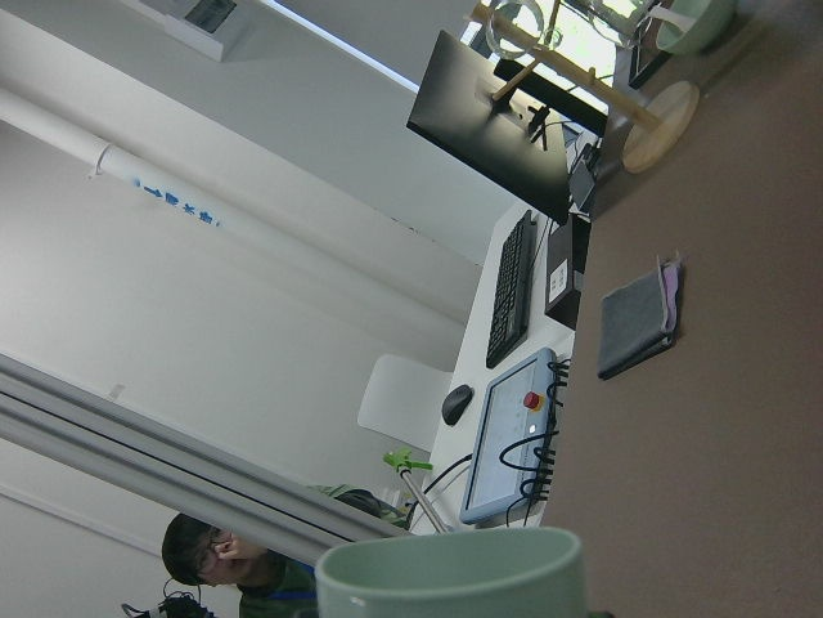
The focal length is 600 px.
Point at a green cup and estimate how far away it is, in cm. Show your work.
Position in the image: (507, 582)
Opposite edges: (315, 572), (583, 572)
Size in pixels = 583 - 315 = 268 px
Physical size ~ 7.4 cm
Distance from the camera = focal length * physical size / size in pixels = 600 * 7.4 / 268 = 16.6 cm
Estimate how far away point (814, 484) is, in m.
0.433
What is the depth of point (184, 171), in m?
2.636
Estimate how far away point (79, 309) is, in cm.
250.0
